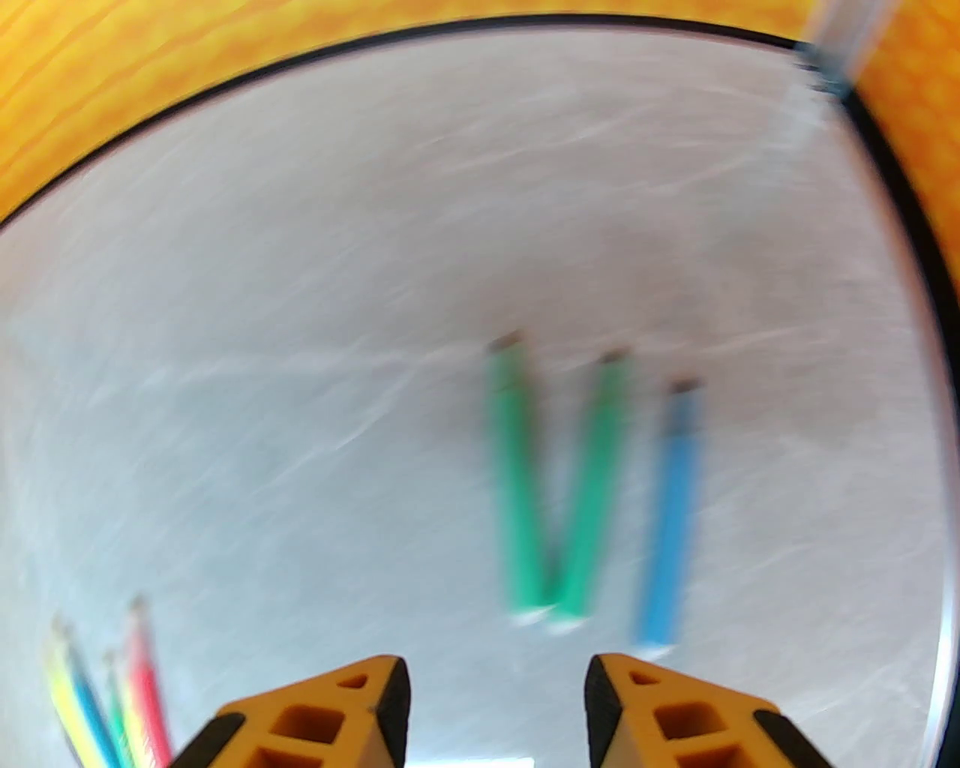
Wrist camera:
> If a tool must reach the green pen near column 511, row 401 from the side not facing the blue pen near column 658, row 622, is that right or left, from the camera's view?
left
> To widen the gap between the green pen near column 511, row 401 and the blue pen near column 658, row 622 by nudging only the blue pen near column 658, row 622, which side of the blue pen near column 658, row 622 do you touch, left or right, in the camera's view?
left
